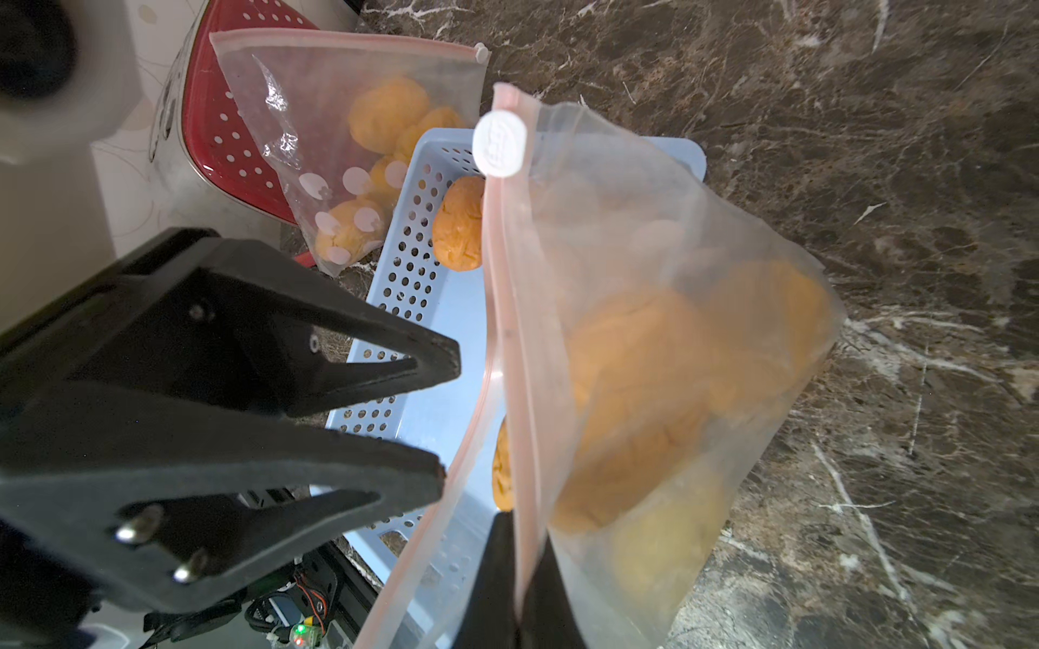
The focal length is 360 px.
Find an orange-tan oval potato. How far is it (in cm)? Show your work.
Position in the image: (460, 214)
Opposite edges: (455, 270), (458, 179)
Size in pixels = √((458 - 455)² + (270 - 179)²) = 91 px
Physical size ≈ 8.1 cm
Distance = focal length × physical size / size in pixels = 360 × 8.1 / 91 = 32.0 cm
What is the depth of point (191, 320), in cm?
10.5
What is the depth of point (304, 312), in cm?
11.5
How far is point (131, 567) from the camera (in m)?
0.08
